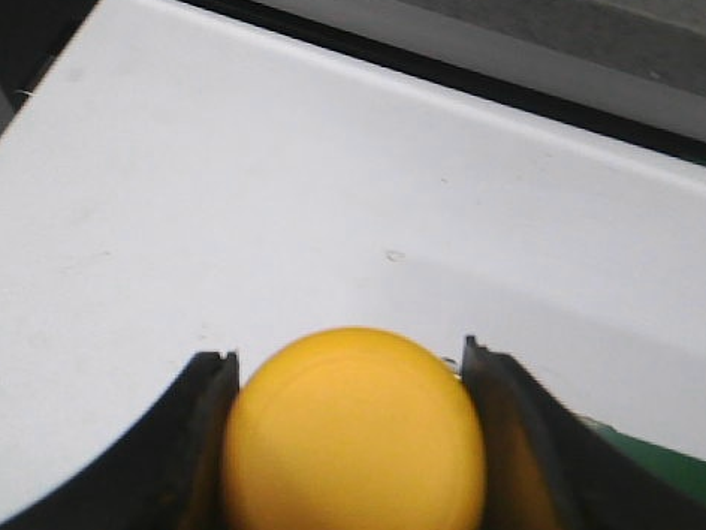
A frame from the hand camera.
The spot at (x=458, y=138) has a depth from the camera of 16.7 inches.
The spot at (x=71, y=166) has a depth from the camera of 15.9 inches.
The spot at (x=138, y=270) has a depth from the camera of 15.0 inches.
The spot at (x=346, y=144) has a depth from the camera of 16.5 inches.
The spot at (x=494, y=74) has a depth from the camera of 16.9 inches.
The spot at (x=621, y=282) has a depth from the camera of 15.4 inches.
